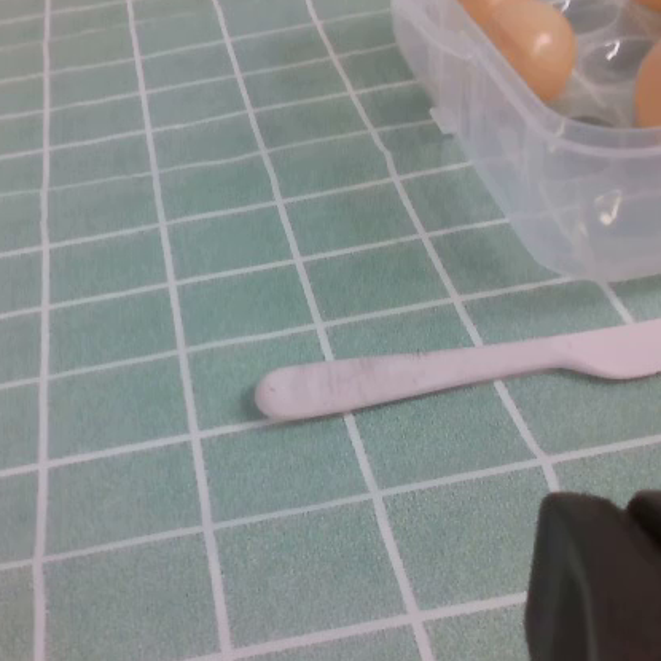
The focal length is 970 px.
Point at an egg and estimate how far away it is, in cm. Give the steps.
Location: (535, 37)
Edge pixels: (507, 3), (568, 77)
Size in the image = √((568 − 507)² + (77 − 3)²) = 96 px
Actual size ≈ 4.3 cm
Depth = focal length × actual size / size in the image = 970 × 4.3 / 96 = 43.4 cm
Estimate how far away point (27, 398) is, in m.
0.333
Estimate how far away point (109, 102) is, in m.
0.491
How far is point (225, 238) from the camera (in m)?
0.387
